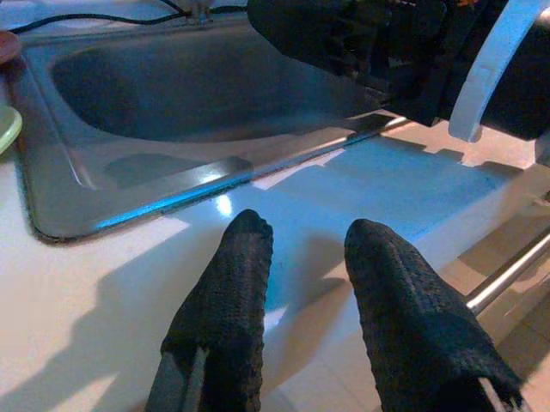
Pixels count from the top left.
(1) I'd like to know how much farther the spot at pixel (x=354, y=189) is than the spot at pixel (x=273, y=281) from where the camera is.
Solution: About 4.6 cm.
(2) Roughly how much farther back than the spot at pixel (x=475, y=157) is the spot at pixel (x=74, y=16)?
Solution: That's about 27.7 cm.
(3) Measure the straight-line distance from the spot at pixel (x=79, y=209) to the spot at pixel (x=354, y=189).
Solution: I get 11.5 cm.
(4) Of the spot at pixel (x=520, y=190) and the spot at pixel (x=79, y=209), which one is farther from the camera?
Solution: The farther one is the spot at pixel (x=520, y=190).
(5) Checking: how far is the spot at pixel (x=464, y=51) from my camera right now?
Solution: About 13.1 cm.
